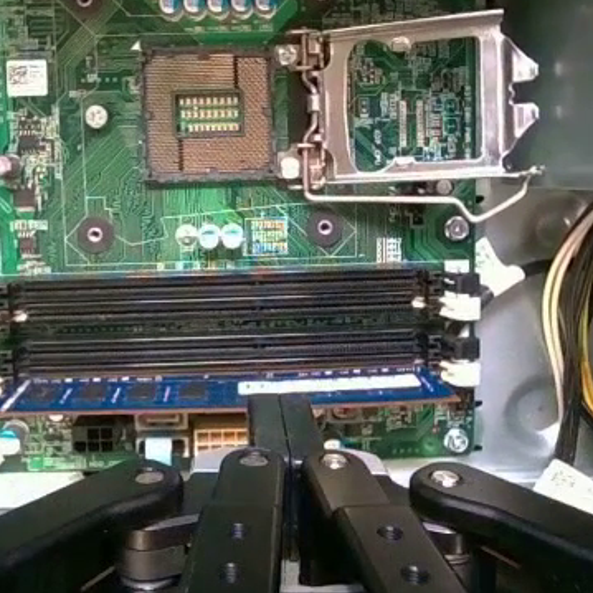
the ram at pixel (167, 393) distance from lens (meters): 0.198
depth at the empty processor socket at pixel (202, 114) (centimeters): 21.0
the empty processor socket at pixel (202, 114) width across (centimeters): 4.1
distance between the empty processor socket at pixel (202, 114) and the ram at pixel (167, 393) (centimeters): 8.8
